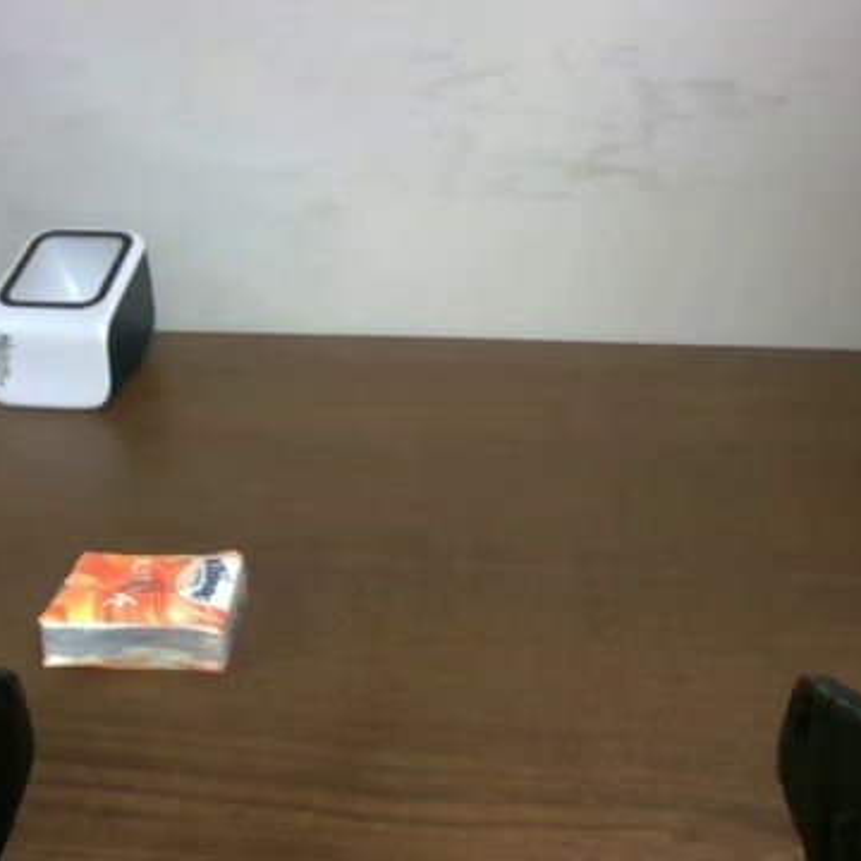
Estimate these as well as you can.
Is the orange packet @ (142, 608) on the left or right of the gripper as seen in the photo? left
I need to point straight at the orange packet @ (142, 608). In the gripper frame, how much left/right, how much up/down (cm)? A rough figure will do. left by 11 cm / down by 12 cm
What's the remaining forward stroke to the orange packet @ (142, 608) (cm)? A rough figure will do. 18 cm
